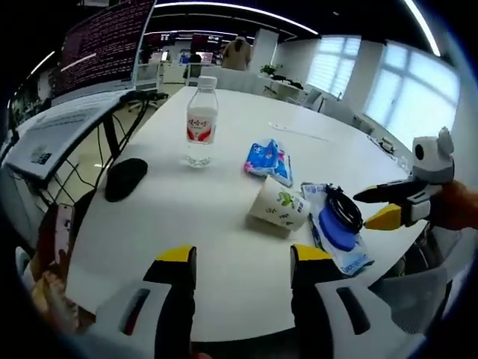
Q1. width of the paper cup more than 3.6 inches? Write 1 for yes and 0 for no.
A1. 0

Q2. For a robot that picked up the paper cup, which way would it carry it to reach the black mouse, left or right in the frame?
A2. Left.

Q3. Compared to the black mouse, is the blue tissue pack more to the left or to the right in this photo?
A3. Right.

Q4. To reach where the black mouse sits, must the blue tissue pack move closer to the camera or farther from the camera?
A4. Closer.

Q5. If the gripper picked up the blue tissue pack, would it bring it closer to the camera or farther from the camera to place it at the paper cup?
A5. Closer.

